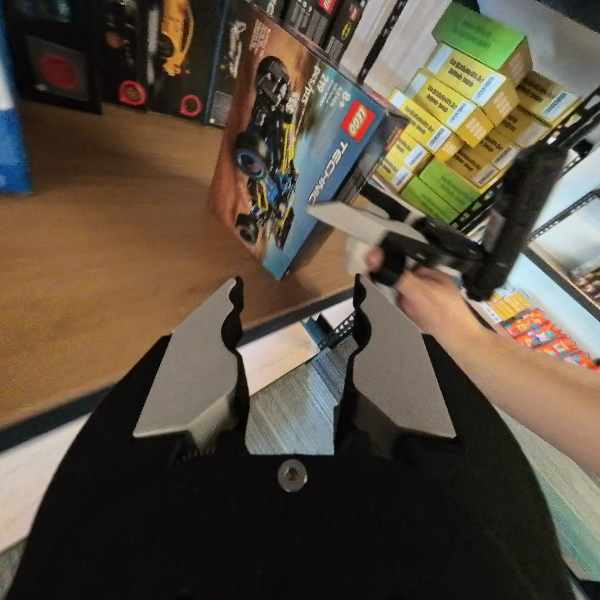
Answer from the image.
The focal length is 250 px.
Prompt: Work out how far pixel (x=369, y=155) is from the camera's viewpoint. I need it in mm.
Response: 208 mm

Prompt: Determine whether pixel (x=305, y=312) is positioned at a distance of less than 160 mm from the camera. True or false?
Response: false

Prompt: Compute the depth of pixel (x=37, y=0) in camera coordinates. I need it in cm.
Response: 23.9 cm

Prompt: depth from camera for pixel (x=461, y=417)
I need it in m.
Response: 0.064 m

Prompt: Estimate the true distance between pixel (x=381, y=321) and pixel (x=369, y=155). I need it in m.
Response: 0.171 m

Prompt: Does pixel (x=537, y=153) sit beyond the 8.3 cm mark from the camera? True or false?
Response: true

